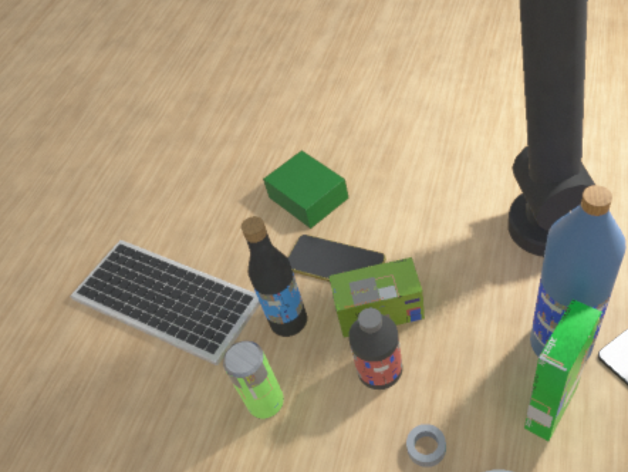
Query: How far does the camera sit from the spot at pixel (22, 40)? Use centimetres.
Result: About 168.1cm.
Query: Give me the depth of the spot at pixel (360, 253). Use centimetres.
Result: About 107.3cm.
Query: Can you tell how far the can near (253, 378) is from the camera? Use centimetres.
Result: About 83.7cm.
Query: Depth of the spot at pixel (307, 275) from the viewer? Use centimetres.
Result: About 106.8cm.
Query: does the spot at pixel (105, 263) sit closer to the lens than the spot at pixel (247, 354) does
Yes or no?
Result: No.
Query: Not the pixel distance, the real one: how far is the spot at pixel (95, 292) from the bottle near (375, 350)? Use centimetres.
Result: About 51.2cm.
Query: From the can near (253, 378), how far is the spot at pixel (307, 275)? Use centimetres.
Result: About 26.8cm.
